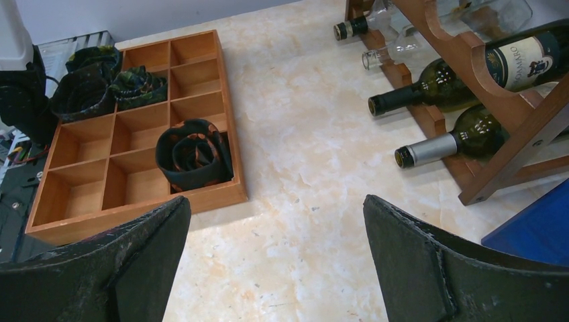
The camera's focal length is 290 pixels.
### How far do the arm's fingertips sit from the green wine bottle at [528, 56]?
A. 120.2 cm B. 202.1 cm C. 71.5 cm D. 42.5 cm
D.

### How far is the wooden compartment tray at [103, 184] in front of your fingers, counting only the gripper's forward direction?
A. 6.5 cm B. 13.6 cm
B.

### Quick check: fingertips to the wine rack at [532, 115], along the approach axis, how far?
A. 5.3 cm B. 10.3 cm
B.

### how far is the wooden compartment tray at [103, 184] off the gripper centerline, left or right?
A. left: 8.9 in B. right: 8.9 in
A.

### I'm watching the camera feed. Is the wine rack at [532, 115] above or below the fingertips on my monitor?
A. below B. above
B.

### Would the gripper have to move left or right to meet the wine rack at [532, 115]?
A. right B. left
A.

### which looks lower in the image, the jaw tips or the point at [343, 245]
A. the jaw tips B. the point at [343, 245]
B.

